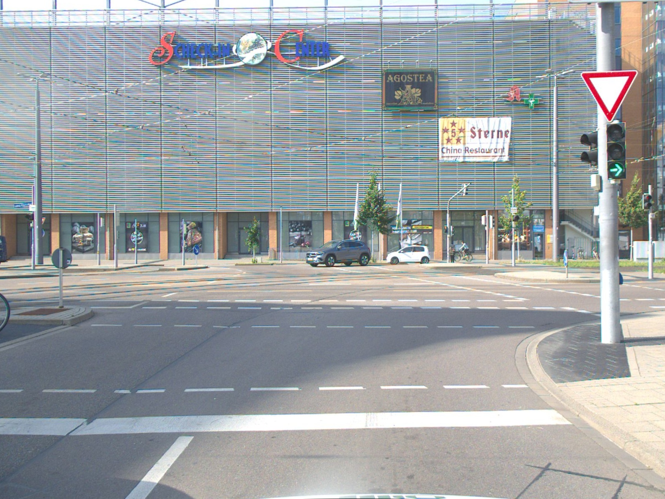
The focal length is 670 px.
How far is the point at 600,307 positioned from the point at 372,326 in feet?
21.2

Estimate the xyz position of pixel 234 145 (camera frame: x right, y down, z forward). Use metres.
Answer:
(-9.50, -9.62, 65.50)

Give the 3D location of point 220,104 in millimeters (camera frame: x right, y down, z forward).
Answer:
(-11775, -14525, 71189)

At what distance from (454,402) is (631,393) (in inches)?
71.7

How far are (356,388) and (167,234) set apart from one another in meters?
61.6

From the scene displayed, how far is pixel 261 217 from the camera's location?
68.0 meters

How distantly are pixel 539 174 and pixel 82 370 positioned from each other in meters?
60.7

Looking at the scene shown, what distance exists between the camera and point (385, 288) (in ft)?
68.1

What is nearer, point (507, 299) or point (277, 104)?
point (507, 299)

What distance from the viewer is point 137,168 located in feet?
216

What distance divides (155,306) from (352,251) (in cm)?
2741

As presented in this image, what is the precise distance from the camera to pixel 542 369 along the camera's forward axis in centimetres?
814

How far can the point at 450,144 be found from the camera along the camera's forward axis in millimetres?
64039

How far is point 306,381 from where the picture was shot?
745 centimetres

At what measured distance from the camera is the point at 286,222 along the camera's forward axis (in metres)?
65.8

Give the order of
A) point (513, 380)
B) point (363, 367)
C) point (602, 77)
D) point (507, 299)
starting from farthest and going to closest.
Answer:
point (507, 299) → point (602, 77) → point (363, 367) → point (513, 380)

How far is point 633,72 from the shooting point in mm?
9972

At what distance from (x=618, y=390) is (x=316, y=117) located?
59.7 metres

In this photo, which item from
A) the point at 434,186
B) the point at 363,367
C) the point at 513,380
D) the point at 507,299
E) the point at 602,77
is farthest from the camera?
the point at 434,186

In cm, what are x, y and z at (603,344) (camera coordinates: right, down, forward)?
(402, 134, 983)

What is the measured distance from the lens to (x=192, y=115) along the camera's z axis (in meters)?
66.0

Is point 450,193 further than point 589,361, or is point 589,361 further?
point 450,193

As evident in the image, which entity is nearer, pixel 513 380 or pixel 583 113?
pixel 513 380
